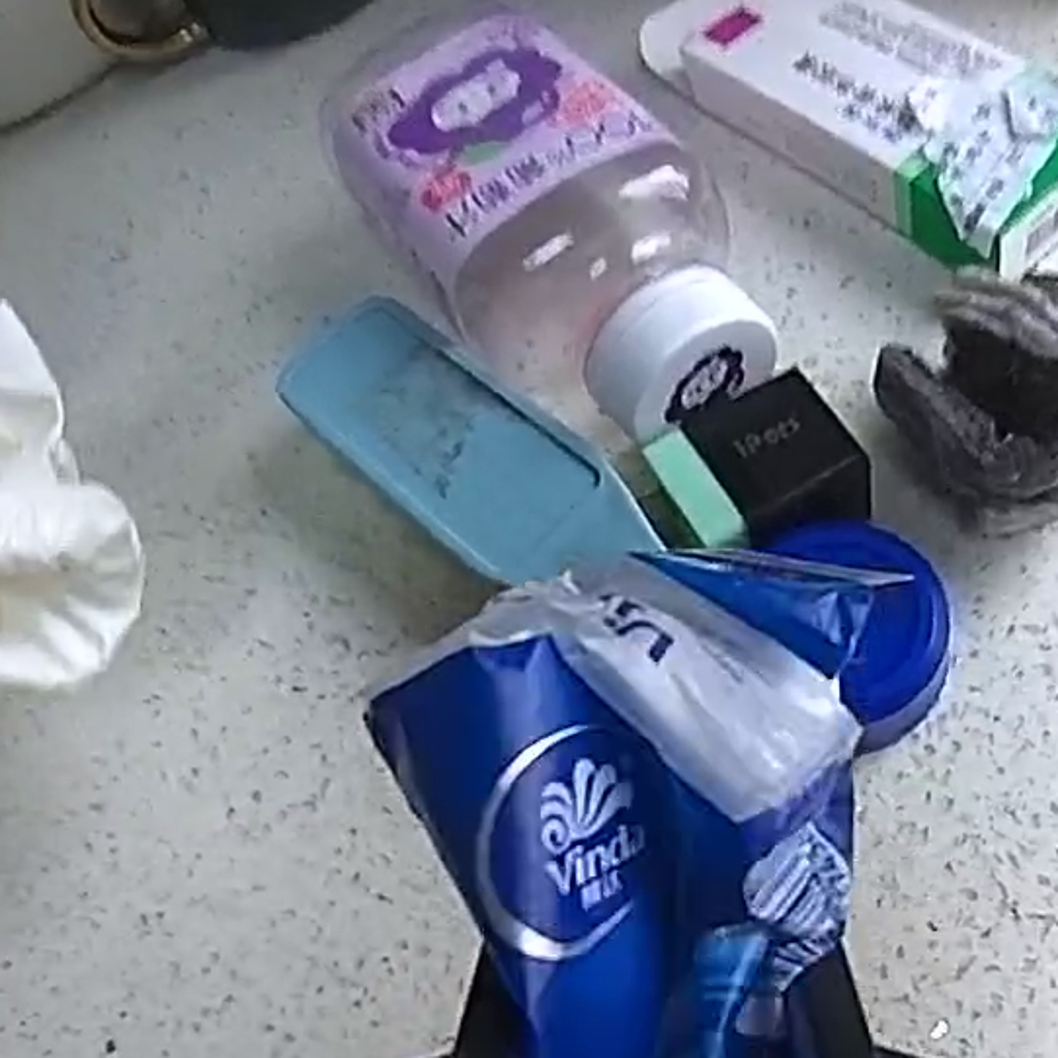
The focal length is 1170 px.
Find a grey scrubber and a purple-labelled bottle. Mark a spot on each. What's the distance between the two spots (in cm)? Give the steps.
Grey scrubber: at (1014, 387), depth ≈ 21.7 cm
Purple-labelled bottle: at (526, 192), depth ≈ 24.3 cm
Offset across the image ≈ 11.0 cm
Depth offset = 24.3 - 21.7 = 2.6 cm
Total distance = √(offset across the image² + depth offset²) = √(11.0² + 2.6²) = 11.3 cm
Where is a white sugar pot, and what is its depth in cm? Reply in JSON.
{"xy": [8, 6], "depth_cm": 33.2}
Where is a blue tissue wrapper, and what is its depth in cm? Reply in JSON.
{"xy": [633, 836], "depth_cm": 10.5}
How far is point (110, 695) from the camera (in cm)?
27.4
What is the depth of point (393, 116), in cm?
26.3
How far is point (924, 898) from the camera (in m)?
0.224
